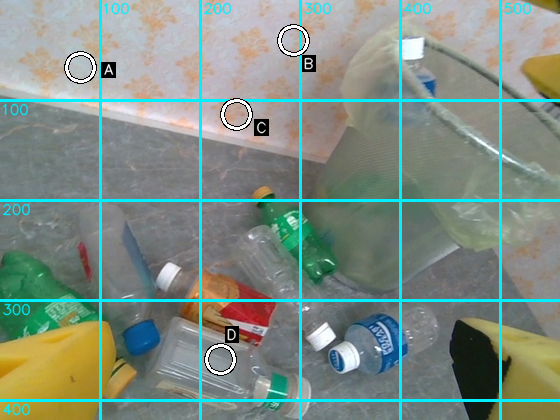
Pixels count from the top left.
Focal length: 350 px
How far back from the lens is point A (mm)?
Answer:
520
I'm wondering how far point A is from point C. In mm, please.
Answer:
253
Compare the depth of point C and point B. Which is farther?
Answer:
point C
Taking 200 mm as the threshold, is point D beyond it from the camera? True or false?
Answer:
true
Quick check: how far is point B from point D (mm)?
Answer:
469
